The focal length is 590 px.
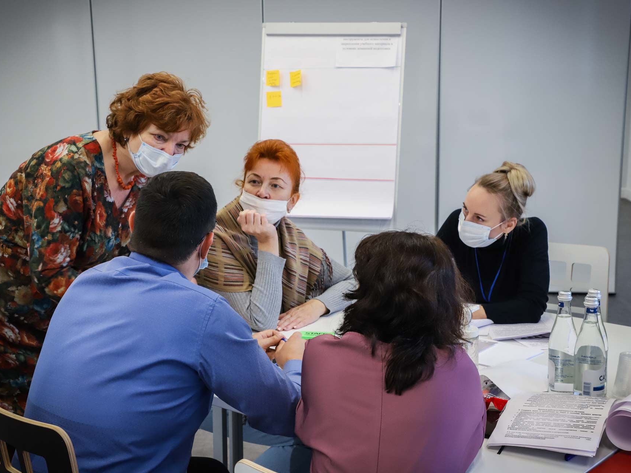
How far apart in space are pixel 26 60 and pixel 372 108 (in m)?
2.89

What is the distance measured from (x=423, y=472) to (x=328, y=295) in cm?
108

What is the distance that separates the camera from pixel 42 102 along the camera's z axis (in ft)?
14.8

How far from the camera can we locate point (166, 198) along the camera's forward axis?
122 cm

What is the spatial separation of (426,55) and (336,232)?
140 centimetres

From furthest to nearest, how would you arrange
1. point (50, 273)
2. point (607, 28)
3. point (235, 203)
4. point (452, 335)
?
1. point (607, 28)
2. point (235, 203)
3. point (50, 273)
4. point (452, 335)

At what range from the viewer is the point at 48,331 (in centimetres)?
120

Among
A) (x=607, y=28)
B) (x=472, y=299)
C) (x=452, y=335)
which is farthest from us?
(x=607, y=28)

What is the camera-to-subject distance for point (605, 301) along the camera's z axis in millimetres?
2365

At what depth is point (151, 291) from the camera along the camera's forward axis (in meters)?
1.14

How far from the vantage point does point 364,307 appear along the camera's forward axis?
1155 millimetres

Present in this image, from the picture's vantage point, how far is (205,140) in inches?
175

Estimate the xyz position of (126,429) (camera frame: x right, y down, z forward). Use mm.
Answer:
(-354, 361, 1104)

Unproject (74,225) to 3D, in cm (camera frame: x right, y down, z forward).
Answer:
(-74, -3, 181)

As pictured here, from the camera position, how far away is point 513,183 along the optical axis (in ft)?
7.16

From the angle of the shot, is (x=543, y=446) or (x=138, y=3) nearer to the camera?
(x=543, y=446)

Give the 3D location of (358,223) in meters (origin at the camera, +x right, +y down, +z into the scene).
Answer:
(0.23, -0.07, 3.18)

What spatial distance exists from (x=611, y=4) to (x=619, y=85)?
0.53m

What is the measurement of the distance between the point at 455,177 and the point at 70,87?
2.94m

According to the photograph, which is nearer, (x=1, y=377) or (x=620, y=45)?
(x=1, y=377)

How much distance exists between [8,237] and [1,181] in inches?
122

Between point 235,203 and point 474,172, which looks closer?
point 235,203

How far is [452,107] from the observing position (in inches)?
163
